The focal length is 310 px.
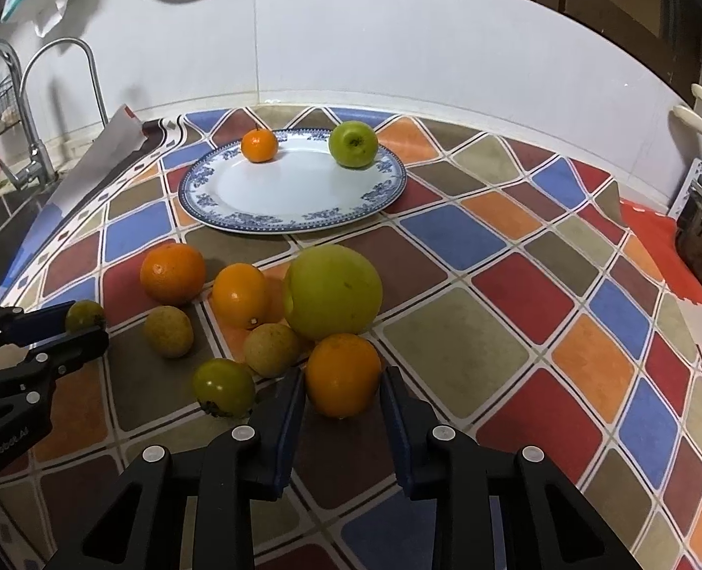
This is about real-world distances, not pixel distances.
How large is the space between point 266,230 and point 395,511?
0.184 meters

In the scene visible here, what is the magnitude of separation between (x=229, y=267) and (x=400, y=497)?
0.469 feet

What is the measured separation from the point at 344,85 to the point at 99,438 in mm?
428

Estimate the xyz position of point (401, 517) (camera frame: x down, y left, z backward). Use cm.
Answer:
(9.8, -2.2, -10.0)

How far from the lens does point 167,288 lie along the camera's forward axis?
15.0 centimetres

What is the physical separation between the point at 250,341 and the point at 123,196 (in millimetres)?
281

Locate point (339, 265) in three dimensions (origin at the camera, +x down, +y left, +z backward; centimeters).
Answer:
(-0.8, 0.5, -13.1)

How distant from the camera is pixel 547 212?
280mm

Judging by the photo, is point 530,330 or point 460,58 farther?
point 460,58

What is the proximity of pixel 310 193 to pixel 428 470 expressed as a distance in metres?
0.237

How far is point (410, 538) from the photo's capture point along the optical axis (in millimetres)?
93

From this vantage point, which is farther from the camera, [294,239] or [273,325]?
[294,239]

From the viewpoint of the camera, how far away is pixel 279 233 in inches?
7.96

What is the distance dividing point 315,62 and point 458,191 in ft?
0.805

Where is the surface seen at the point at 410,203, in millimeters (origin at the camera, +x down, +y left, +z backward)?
(-72, -52, -259)

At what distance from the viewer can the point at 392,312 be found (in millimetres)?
177

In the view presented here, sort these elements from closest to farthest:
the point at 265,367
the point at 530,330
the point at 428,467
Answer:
the point at 428,467 → the point at 265,367 → the point at 530,330

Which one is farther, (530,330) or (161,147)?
(161,147)

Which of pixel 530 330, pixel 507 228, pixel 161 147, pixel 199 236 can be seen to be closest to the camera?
pixel 530 330

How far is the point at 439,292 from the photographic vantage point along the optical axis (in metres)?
0.190

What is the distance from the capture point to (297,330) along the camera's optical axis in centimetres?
13.8

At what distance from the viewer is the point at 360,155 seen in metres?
0.276

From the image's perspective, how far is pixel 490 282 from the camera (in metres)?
0.199
